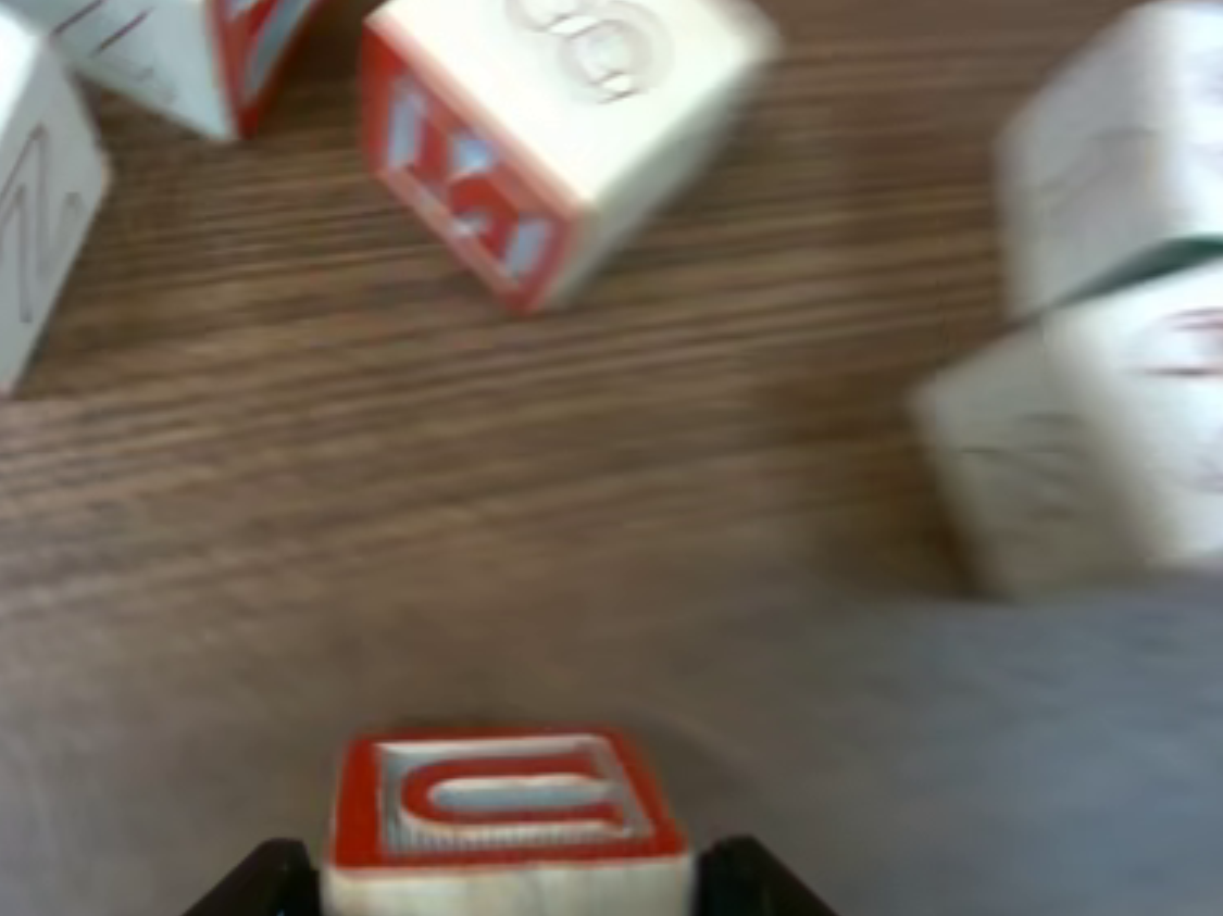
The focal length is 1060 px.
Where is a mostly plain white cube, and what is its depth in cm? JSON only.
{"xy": [1146, 438], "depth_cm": 11.4}
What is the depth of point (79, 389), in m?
0.13
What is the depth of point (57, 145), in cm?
11.2
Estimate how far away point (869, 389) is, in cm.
14.4
